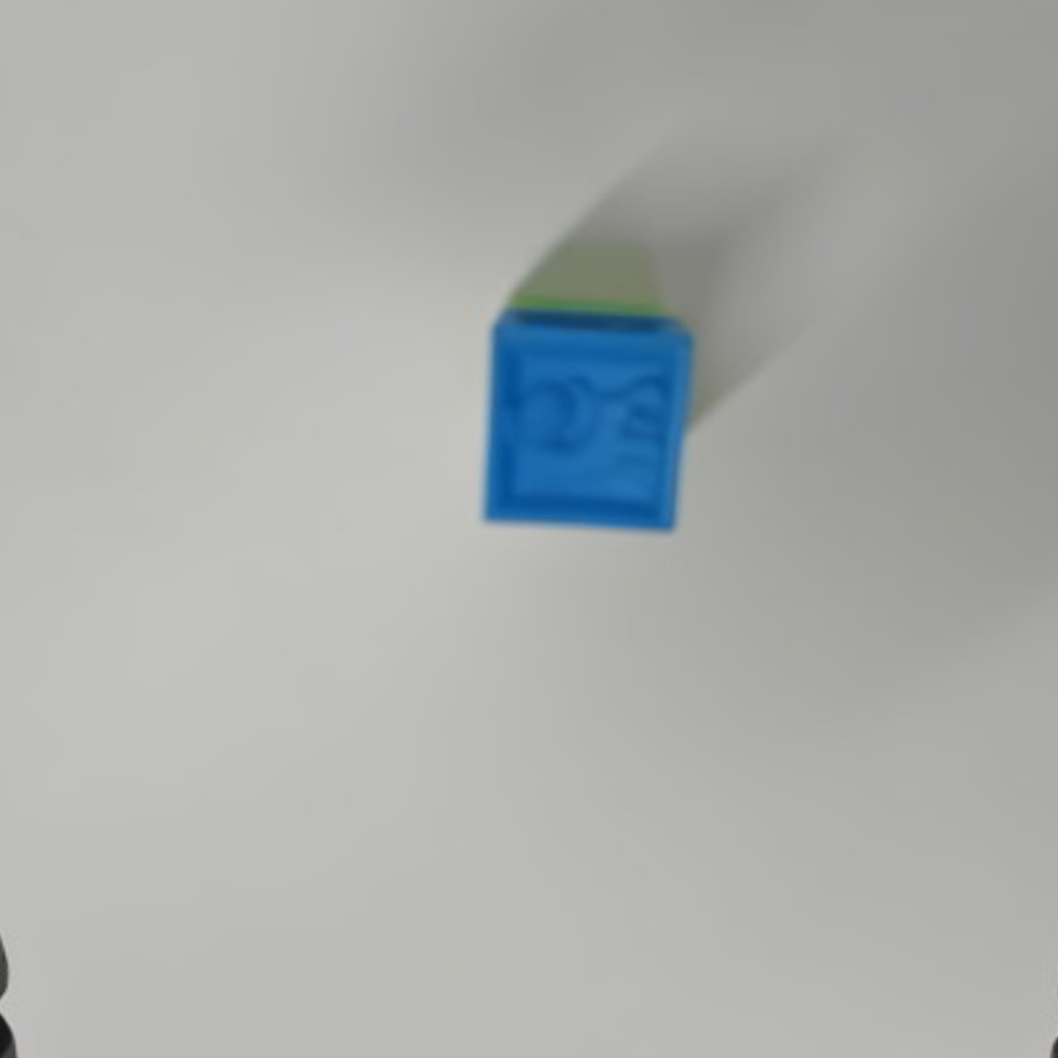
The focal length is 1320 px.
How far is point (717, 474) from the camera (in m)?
0.467
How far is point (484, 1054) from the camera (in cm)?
54.4
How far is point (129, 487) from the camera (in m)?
0.473
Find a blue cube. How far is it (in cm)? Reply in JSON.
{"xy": [589, 395], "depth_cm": 35.9}
